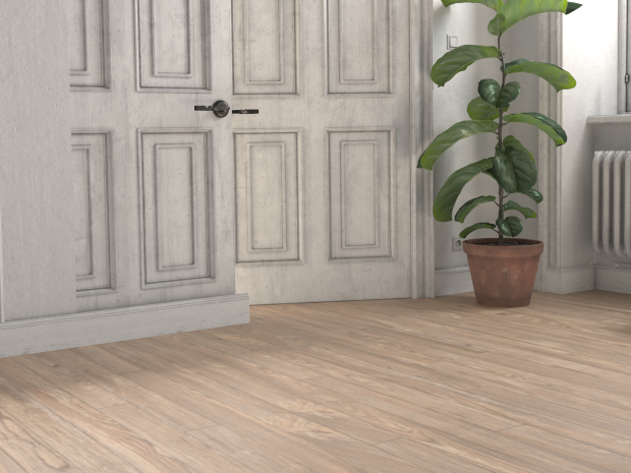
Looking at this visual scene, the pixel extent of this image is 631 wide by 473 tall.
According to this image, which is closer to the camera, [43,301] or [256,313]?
[43,301]

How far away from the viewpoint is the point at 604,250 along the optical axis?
4.87m

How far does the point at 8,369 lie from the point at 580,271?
121 inches

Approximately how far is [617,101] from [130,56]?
2.79 meters

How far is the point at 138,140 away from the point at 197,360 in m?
1.01

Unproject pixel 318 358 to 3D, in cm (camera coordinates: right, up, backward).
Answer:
(1, -47, -348)

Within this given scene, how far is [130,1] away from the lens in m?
3.75

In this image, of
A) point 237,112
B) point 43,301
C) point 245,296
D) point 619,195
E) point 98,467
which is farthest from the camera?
point 619,195

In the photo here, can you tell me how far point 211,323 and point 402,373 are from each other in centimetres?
112

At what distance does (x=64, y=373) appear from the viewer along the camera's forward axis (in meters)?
3.25

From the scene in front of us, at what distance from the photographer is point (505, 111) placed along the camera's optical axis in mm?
4774

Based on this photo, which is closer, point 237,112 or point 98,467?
point 98,467

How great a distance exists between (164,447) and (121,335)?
1.40 m

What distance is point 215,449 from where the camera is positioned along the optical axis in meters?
2.45

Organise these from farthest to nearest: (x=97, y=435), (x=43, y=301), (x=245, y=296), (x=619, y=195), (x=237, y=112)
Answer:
(x=619, y=195), (x=237, y=112), (x=245, y=296), (x=43, y=301), (x=97, y=435)

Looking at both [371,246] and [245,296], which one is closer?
[245,296]

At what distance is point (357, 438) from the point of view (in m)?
2.54

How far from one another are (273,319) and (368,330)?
1.62 ft

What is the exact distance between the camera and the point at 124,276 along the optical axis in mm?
3834

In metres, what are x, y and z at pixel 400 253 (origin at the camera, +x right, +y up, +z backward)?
(0.44, -0.09, -4.78)

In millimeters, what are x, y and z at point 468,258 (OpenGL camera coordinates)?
(764, -110, -4612)

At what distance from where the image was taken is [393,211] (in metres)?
4.75

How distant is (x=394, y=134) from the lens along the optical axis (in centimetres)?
471
